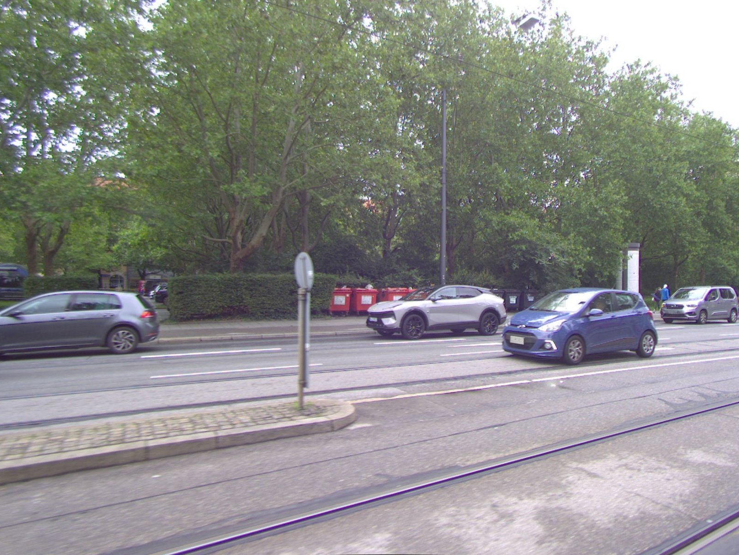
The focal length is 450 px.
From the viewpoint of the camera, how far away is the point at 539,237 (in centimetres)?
2834

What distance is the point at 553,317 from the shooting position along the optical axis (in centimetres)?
898

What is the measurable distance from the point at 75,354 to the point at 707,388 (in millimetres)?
11907

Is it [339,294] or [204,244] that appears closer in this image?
[339,294]

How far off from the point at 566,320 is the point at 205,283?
1380 cm

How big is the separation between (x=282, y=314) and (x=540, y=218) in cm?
1870

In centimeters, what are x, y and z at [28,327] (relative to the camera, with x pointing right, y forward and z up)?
(-721, 999, -101)

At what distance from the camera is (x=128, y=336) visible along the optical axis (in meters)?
10.8

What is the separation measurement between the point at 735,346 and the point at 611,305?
4.13 meters

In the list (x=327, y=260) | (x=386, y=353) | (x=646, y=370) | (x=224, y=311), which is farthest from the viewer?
(x=327, y=260)

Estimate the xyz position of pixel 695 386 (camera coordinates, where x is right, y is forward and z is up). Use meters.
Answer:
(4.78, 6.43, -1.54)

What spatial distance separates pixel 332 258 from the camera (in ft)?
87.8

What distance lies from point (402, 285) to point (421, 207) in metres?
5.02

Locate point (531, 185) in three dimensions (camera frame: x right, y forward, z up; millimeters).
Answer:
(10631, 29388, 5815)

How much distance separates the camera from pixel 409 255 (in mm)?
30049

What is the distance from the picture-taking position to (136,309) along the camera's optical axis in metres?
10.9

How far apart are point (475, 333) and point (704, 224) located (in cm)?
3719

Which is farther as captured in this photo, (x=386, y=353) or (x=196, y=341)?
(x=196, y=341)

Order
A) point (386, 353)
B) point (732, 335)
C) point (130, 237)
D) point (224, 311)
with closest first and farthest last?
point (386, 353), point (732, 335), point (224, 311), point (130, 237)

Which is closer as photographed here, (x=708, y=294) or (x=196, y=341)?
(x=196, y=341)

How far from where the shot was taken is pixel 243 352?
33.3 ft

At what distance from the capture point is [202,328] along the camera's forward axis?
595 inches

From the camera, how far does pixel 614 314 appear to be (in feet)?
30.7
